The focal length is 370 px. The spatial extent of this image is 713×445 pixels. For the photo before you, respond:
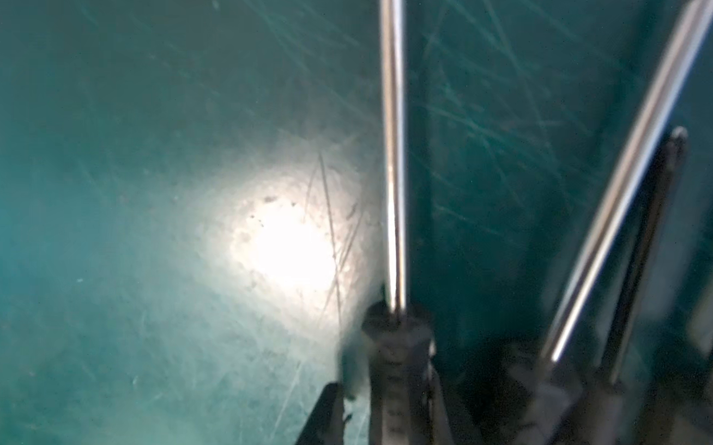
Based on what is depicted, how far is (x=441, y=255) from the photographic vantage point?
80 millimetres

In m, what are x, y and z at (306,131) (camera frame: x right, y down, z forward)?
(-0.010, -0.018, 0.076)

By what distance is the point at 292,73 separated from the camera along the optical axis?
72 mm

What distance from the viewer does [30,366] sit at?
124 mm

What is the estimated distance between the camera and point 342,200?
0.080 m

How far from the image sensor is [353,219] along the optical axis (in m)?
0.081

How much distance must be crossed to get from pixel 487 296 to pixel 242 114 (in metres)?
0.064

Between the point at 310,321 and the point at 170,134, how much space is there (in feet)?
0.170

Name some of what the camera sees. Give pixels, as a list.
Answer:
- black-handled screwdriver [398, 431]

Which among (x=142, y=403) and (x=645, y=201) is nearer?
(x=645, y=201)

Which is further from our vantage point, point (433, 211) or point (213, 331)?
point (213, 331)

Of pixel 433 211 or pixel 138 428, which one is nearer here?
pixel 433 211

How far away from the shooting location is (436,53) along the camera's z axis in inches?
2.60

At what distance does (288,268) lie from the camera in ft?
0.293

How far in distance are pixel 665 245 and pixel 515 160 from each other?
0.108ft

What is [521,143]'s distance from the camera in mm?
68

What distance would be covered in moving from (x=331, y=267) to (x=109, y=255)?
0.060 m

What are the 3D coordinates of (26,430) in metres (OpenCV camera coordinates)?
(-0.115, 0.068, 0.137)
